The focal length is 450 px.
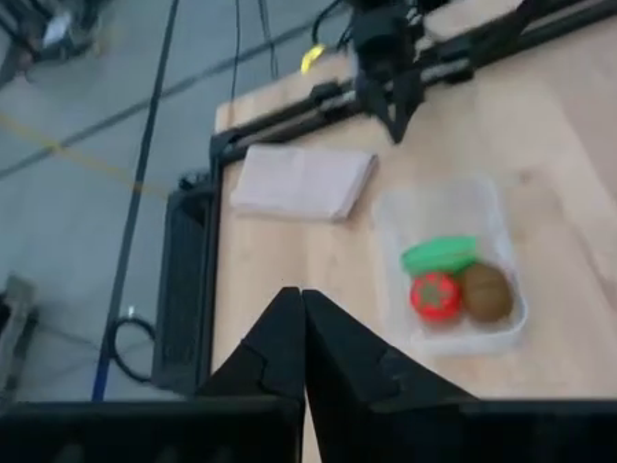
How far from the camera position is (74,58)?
12.913 ft

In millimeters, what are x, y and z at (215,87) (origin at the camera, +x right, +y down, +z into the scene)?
(-580, -892, 2709)

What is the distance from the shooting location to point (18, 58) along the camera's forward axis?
450.9 cm

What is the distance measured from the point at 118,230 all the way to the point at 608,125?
2.251 metres

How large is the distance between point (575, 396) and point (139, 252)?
208.7cm

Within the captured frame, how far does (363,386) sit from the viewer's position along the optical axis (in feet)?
0.209

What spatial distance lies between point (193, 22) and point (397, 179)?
3.184 m

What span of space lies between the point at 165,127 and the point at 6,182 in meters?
1.561

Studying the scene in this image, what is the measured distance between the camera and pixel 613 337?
47.1 cm

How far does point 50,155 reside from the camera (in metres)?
3.146

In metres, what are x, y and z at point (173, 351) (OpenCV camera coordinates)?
(-0.217, 0.192, 0.695)

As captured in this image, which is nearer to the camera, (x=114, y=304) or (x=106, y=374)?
(x=106, y=374)

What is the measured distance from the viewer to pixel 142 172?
2558mm

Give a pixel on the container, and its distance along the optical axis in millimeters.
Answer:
(450, 268), 528 millimeters

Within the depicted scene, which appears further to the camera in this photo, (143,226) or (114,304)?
(143,226)

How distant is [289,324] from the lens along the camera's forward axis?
0.277 ft

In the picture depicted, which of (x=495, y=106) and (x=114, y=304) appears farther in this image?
(x=114, y=304)

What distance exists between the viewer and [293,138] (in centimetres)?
82.3
